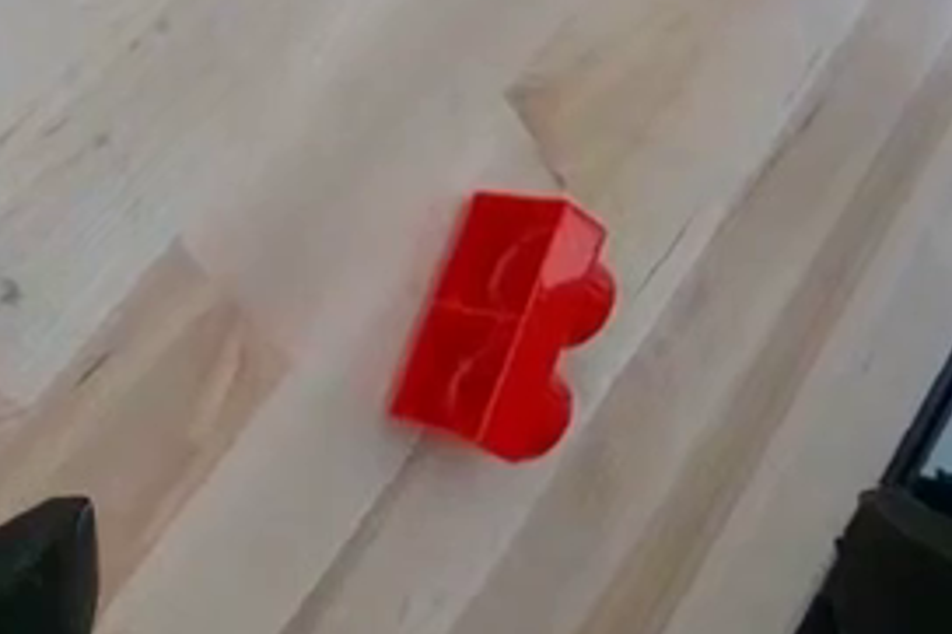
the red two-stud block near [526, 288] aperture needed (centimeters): 4
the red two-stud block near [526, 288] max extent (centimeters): 6
